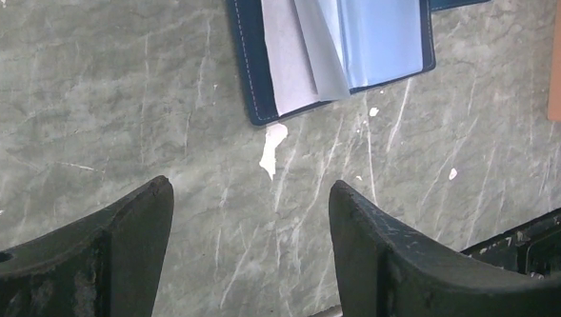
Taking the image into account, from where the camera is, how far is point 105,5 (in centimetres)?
18.5

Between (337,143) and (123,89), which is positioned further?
(337,143)

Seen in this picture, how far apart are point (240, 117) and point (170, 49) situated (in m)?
0.05

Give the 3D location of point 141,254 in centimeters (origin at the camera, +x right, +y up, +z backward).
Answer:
(-3.8, -2.6, -11.2)

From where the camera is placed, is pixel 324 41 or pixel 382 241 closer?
pixel 382 241

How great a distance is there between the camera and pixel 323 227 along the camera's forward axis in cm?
28.0

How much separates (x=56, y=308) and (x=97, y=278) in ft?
0.05

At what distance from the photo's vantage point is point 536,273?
420 mm

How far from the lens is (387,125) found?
11.61 inches

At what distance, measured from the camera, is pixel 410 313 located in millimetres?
68

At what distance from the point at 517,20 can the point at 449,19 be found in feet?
0.31

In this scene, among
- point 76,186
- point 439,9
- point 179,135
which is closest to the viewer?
point 76,186

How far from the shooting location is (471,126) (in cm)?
34.8

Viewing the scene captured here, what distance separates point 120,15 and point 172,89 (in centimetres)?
4.3

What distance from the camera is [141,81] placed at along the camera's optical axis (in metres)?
0.20

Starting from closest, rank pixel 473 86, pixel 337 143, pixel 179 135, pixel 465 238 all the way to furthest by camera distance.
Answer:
pixel 179 135 → pixel 337 143 → pixel 473 86 → pixel 465 238

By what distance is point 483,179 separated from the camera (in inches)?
14.53

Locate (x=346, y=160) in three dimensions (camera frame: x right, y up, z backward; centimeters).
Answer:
(4.4, -0.1, -28.0)

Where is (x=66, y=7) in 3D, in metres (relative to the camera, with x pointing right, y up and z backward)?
(-0.096, 0.068, -0.177)

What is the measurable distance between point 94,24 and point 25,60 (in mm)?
34

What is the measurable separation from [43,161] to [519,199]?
0.41 meters

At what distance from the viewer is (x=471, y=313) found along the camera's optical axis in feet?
0.16

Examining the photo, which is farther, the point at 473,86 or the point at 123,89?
the point at 473,86
